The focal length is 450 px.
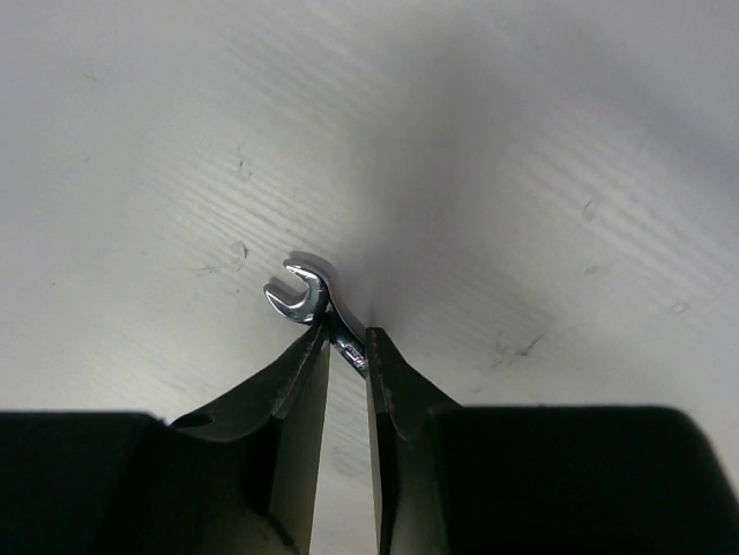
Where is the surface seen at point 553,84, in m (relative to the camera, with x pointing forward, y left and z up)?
(0.108, -0.046, 0.048)

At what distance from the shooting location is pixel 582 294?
0.13 meters

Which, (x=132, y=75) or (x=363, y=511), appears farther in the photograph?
(x=363, y=511)

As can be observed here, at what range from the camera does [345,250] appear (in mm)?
135

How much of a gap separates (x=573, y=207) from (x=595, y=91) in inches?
1.14

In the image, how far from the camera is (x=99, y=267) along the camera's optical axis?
14.9cm

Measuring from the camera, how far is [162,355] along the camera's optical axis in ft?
0.54

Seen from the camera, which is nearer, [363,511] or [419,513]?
[419,513]

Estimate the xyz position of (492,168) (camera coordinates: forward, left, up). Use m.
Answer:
(0.119, -0.034, 0.031)

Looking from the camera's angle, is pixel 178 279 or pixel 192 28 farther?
pixel 178 279

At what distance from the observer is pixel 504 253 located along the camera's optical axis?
0.13 meters

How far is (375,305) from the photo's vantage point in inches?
5.63

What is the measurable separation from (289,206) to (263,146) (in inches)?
0.71

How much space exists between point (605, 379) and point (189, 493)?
0.14 metres

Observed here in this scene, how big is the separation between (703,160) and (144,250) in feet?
0.52

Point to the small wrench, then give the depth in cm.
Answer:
(315,298), 14.2 cm

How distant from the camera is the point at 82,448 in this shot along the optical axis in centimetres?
3.2

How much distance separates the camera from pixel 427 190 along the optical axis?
12.4 cm
